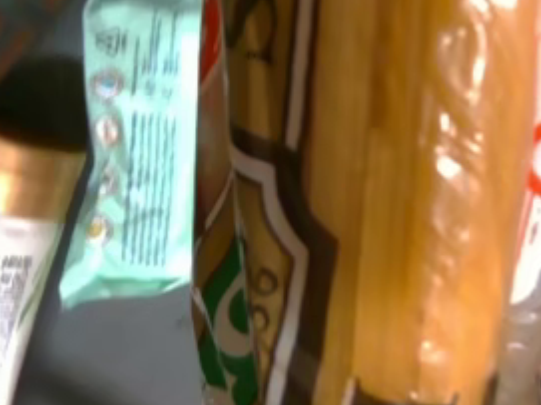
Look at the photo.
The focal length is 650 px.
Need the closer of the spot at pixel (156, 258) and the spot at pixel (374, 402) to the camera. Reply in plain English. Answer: The spot at pixel (374, 402) is in front.
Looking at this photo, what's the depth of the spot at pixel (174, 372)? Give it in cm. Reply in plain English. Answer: I'd estimate 29.3 centimetres.
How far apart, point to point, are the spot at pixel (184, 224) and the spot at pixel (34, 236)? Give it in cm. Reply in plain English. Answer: Approximately 5.4 centimetres.
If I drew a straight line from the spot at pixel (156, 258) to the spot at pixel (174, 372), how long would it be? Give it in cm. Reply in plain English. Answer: Somewhere around 6.0 centimetres.
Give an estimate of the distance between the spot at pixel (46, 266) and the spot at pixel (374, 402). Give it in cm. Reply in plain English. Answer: That's roughly 22.8 centimetres.
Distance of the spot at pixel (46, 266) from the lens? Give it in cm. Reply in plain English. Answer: About 26.1 centimetres from the camera.
